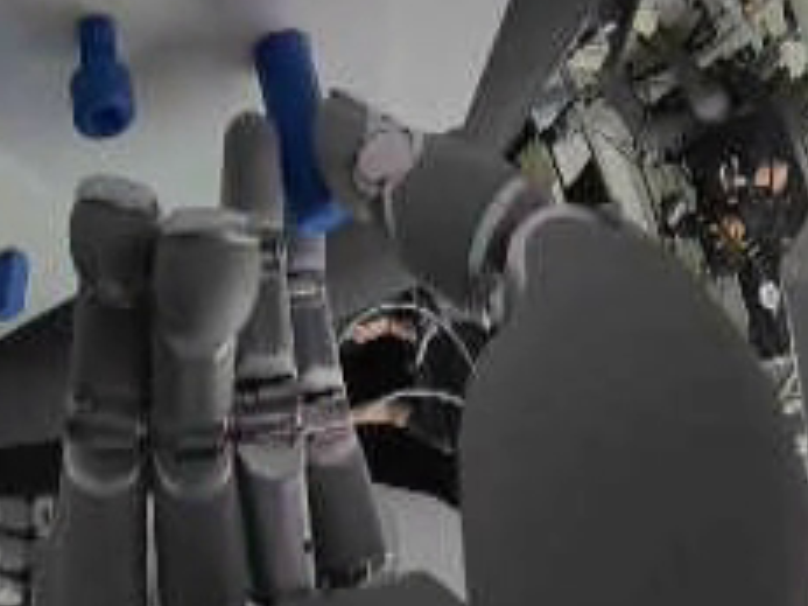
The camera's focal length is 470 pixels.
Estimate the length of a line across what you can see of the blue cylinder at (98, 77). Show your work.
Physical size: about 2.3 cm
Edges: (88, 15), (108, 136)
Size in the image = sqrt((108 - 88)^2 + (136 - 15)^2) = 123 px
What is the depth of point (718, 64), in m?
2.186
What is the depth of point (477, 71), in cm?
19.4
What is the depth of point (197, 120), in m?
0.136
